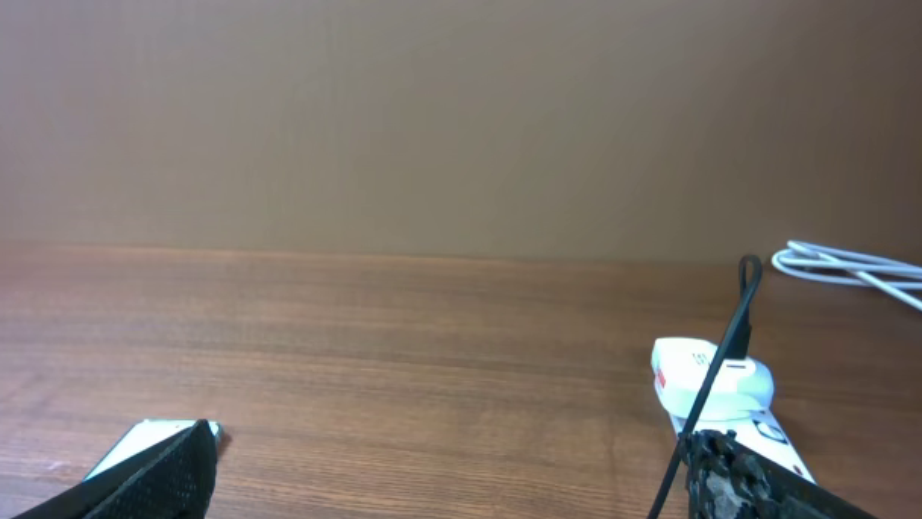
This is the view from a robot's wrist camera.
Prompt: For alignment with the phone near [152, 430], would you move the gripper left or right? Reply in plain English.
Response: Hmm, left.

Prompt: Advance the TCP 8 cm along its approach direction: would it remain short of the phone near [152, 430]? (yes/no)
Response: Yes

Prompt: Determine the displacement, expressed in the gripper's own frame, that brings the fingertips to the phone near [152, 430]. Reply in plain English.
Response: The gripper should go 22.0 cm left, 18.0 cm down and 20.1 cm forward.

